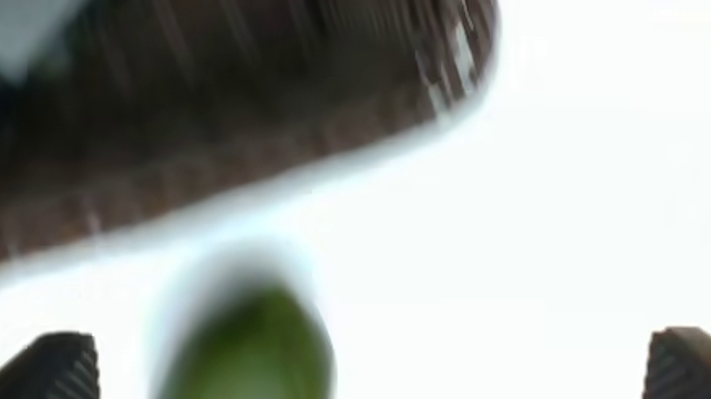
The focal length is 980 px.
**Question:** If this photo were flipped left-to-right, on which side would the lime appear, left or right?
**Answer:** Right.

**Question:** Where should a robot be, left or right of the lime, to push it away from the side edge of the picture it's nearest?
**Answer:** Left.

